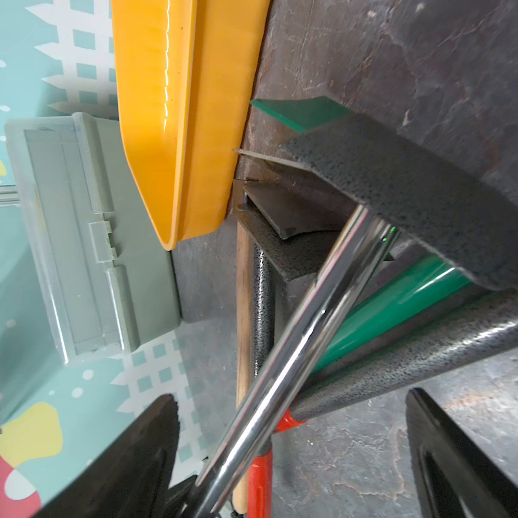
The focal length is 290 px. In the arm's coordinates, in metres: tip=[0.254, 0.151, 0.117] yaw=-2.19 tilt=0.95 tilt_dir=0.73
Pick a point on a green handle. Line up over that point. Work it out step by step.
Green handle: pixel (397, 291)
Going straight down, the gripper lands at: (424, 334)
Gap right in the image ≈ -0.021 m
Gap up in the image ≈ 0.011 m
Image right, in the arm's axes = (cos(yaw), sin(yaw)) = (cos(-2.19), sin(-2.19)) = (-0.580, -0.814)
Image up, in the arm's axes = (-sin(yaw), cos(yaw)) = (0.814, -0.580)
Move = gap right · image right + gap up · image up = -0.021 · (-0.580, -0.814) + 0.011 · (0.814, -0.580) = (0.021, 0.011) m
Target = tip + move = (0.254, 0.151) + (0.021, 0.011) = (0.275, 0.162) m
Length of the move = √(0.021² + 0.011²) = 0.024 m
Lined up already (within 0.02 m)? 0.024 ≥ 0.02, so no
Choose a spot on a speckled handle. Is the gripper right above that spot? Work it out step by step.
Speckled handle: pixel (397, 358)
Going straight down, the gripper lands at: (424, 334)
Gap right in the image ≈ -0.012 m
Gap up in the image ≈ -0.020 m
Image right, in the arm's axes = (cos(yaw), sin(yaw)) = (cos(-2.19), sin(-2.19)) = (-0.580, -0.814)
Image up, in the arm's axes = (-sin(yaw), cos(yaw)) = (0.814, -0.580)
Move = gap right · image right + gap up · image up = -0.012 · (-0.580, -0.814) + (-0.020) · (0.814, -0.580) = (-0.009, 0.021) m
Target = tip + move = (0.254, 0.151) + (-0.009, 0.021) = (0.245, 0.172) m
Length of the move = √((-0.009)² + 0.021²) = 0.023 m
Lined up (within 0.02 m)? 0.023 ≥ 0.02, so no
